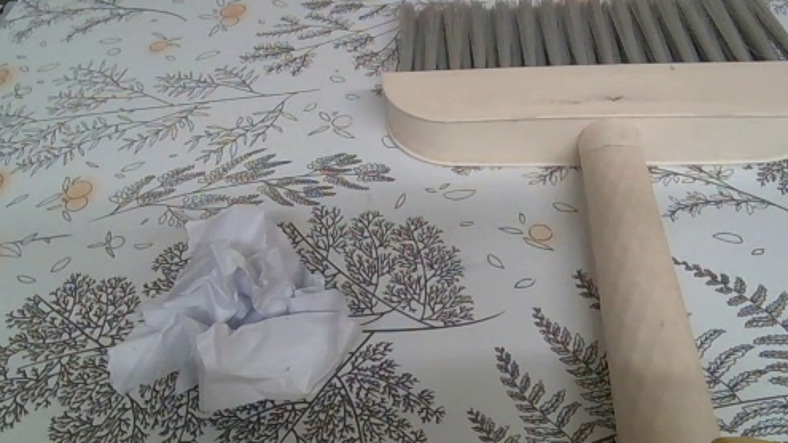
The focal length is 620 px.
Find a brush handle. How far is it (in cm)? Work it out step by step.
Position in the image: (656, 378)
Opposite edges: (600, 298), (679, 287)
Size in the image = √((679 - 600)² + (298 - 287)²) = 80 px
Real size ≈ 2.1 cm
Distance = focal length · real size / size in the image = 620 · 2.1 / 80 = 16.3 cm
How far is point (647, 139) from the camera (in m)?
0.214
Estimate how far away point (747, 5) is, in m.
0.256
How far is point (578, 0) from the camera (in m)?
0.273
